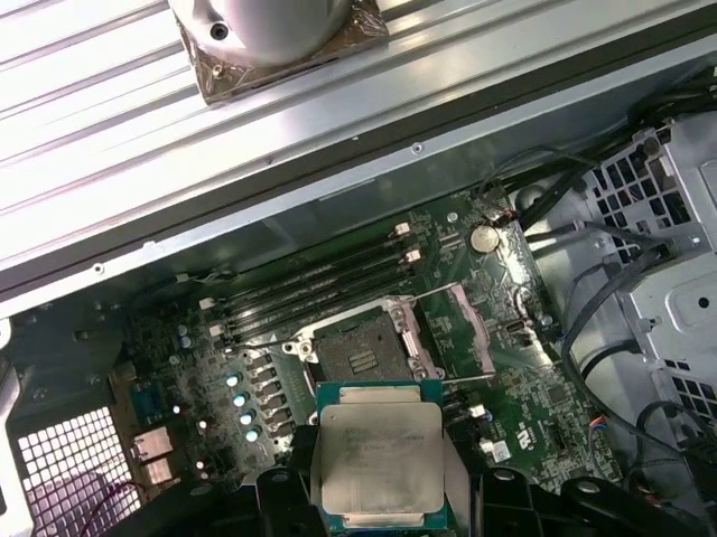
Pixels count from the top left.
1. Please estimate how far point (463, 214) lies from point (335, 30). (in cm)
18 centimetres
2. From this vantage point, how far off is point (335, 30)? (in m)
0.35 metres
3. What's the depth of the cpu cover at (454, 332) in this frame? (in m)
0.32 metres
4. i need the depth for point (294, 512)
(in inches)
4 inches
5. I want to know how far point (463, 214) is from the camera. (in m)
0.33 metres
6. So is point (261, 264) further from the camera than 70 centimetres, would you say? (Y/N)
N
